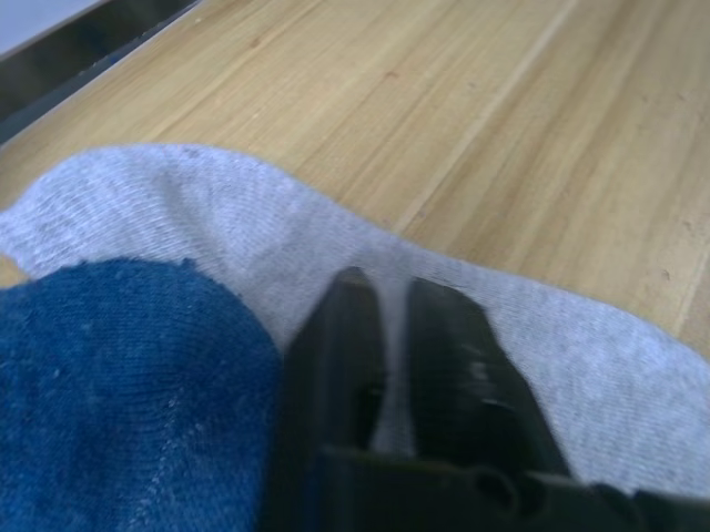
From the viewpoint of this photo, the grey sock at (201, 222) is 108 mm away.
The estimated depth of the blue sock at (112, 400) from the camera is 77 mm.
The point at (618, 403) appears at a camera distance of 88 mm.
